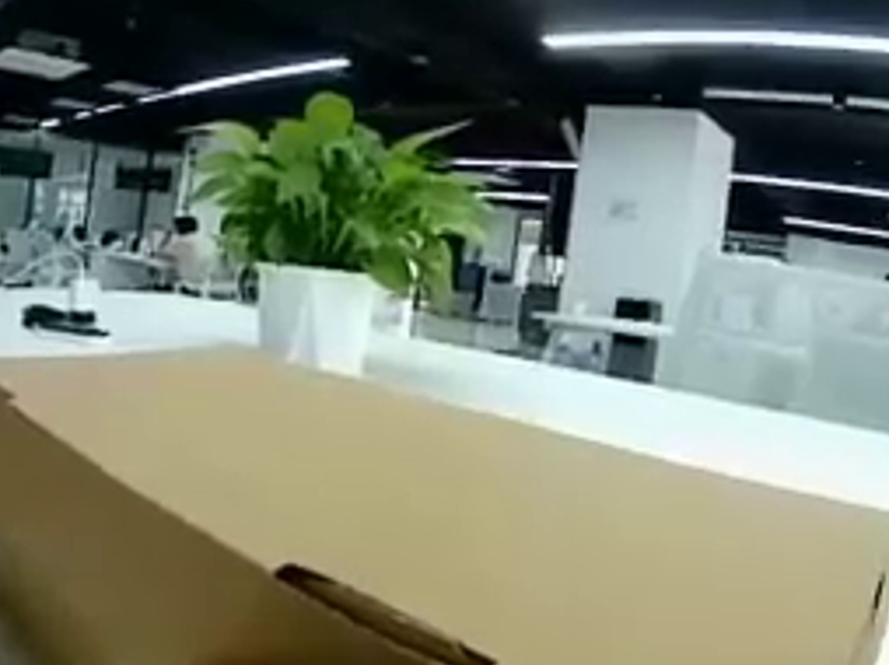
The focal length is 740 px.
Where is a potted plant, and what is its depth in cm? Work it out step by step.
Position in the image: (327, 222)
Edge pixels: (252, 263), (448, 170)
Apparent span = sqrt((448 - 252)^2 + (263 - 170)^2) = 217 px
Physical span: about 26.0 cm
Depth = focal length * physical span / apparent span = 740 * 26.0 / 217 = 88.7 cm
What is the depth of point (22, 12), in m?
4.019
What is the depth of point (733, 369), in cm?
120.7
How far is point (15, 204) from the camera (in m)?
4.831
